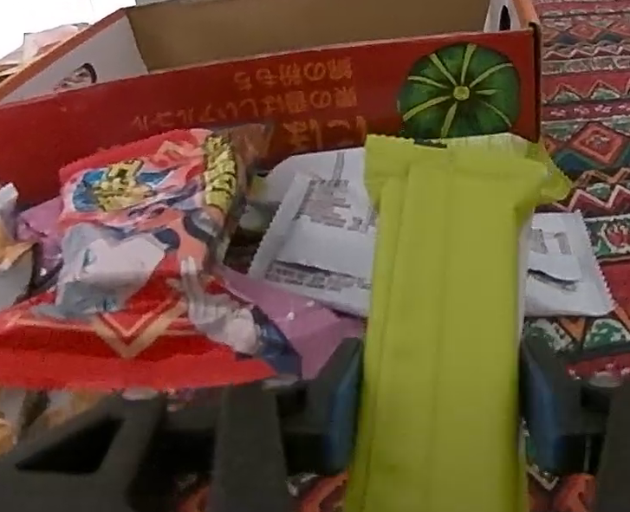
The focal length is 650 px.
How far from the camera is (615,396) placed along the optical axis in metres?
0.086

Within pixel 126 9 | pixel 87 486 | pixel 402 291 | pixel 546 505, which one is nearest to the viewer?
pixel 87 486

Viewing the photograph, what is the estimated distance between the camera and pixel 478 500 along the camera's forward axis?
0.102 metres

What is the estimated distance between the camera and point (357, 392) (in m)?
0.117

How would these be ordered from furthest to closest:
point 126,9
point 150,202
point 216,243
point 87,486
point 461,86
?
point 126,9
point 461,86
point 150,202
point 216,243
point 87,486

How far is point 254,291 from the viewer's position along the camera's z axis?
0.228m

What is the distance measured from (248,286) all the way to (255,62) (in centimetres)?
12.3

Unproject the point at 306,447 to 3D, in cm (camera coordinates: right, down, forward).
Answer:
(-0.2, 2.9, 9.5)

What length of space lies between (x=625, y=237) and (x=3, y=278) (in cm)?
24.9

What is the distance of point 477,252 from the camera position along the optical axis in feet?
0.439

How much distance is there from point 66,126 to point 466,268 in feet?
0.920

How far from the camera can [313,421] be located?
0.320 feet

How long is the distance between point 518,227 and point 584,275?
98mm

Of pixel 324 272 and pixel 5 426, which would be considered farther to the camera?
pixel 324 272

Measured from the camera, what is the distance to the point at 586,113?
342 millimetres

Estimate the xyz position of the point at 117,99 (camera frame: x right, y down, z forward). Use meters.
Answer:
(-0.107, -0.080, 0.324)

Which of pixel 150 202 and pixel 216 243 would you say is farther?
pixel 150 202

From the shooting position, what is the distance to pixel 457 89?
29.1 centimetres

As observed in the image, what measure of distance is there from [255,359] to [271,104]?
0.167 m

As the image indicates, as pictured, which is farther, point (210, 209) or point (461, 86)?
point (461, 86)

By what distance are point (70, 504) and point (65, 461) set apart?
1.8 cm

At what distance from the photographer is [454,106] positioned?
29.6cm

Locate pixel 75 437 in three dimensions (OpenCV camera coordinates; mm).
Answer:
(-34, 25, 83)
